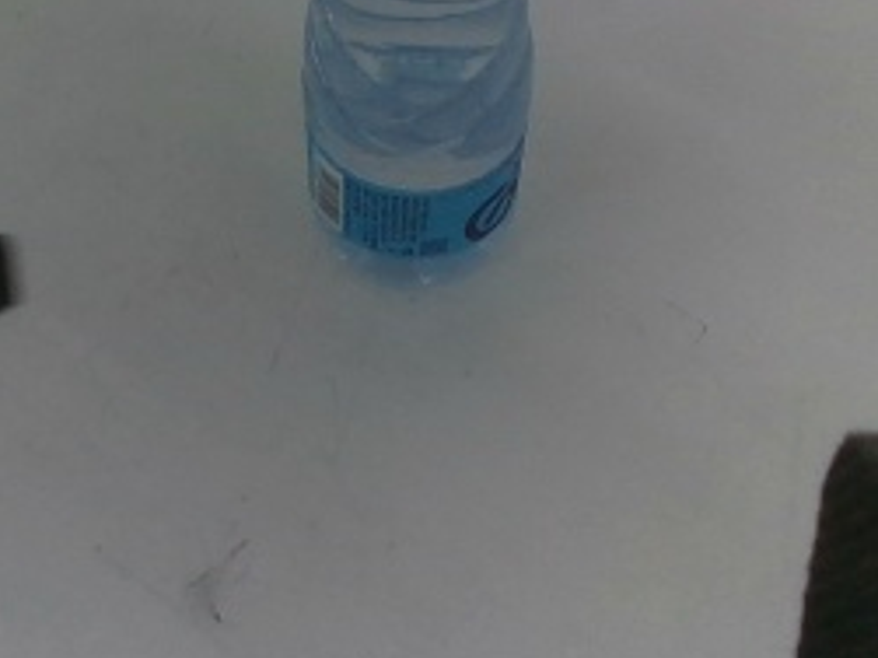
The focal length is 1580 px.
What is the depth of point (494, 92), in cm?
44.5
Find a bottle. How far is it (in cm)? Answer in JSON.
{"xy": [418, 29], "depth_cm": 42.2}
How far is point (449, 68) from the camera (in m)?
0.431
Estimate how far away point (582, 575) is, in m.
0.447
